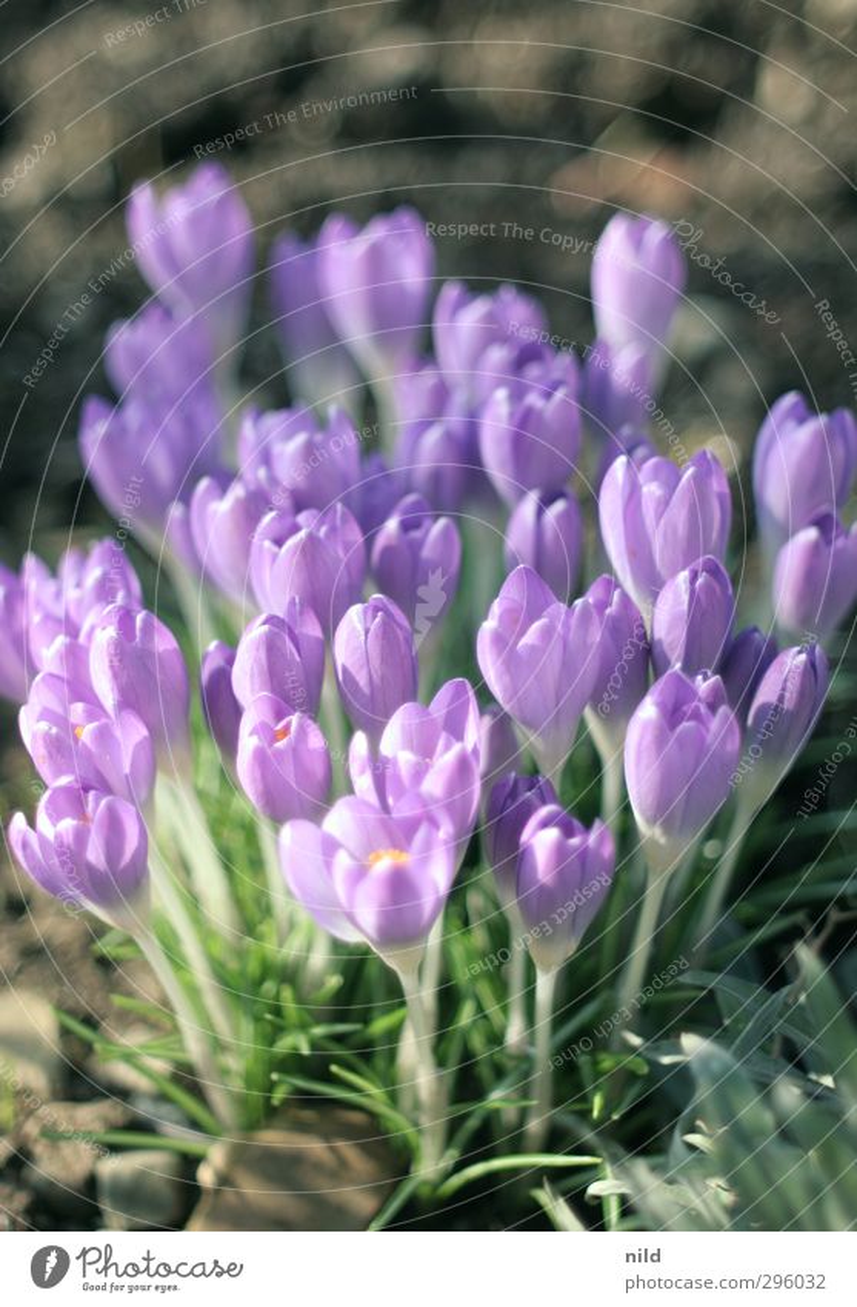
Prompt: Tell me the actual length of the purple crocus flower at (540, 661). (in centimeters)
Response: 3.7 cm

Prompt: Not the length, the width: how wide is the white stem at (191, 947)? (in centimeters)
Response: 0.4 cm

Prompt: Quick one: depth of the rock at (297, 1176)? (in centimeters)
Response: 45.4 cm

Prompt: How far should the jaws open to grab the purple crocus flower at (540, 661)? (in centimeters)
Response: 2.1 cm

